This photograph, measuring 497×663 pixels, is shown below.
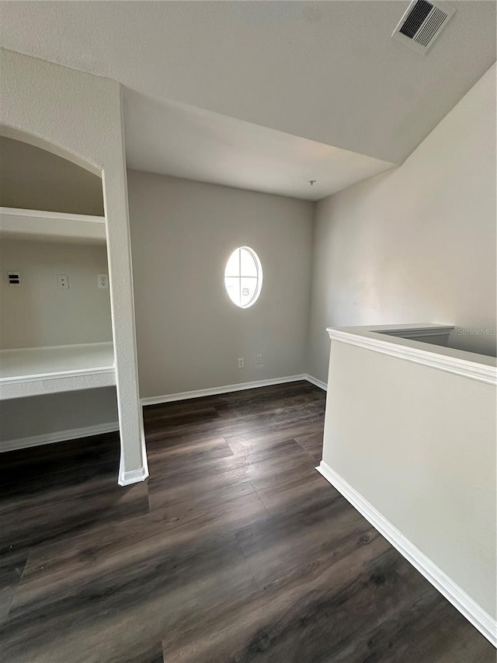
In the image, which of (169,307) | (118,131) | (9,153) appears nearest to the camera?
(118,131)

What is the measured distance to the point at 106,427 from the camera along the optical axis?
7.88 ft

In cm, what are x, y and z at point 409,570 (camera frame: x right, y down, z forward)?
(80, 118, 129)

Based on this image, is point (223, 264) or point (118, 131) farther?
point (223, 264)

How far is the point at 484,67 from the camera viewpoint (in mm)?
1712

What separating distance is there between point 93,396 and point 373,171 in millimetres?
3310

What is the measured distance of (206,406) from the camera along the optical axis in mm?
2945

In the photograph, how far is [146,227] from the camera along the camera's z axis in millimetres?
2674

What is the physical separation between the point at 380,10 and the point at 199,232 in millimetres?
2048

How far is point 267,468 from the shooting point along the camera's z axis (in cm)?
198

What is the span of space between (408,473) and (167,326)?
8.10 ft

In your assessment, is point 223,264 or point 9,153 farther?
point 223,264

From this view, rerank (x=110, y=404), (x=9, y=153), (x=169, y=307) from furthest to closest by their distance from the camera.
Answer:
1. (x=169, y=307)
2. (x=110, y=404)
3. (x=9, y=153)

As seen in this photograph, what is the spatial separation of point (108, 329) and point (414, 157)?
9.99 feet

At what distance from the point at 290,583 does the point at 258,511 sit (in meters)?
0.41

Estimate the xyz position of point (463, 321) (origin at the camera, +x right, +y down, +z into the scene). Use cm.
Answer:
(166, -8, 203)

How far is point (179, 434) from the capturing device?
2408 millimetres

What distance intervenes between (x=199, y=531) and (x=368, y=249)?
283 centimetres

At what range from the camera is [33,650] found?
979mm

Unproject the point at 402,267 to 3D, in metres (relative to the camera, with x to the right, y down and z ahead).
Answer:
(1.44, -0.59, 2.44)

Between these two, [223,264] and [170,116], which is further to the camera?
[223,264]

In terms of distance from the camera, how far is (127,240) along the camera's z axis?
5.26 ft

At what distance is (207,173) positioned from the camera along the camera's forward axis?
8.48ft
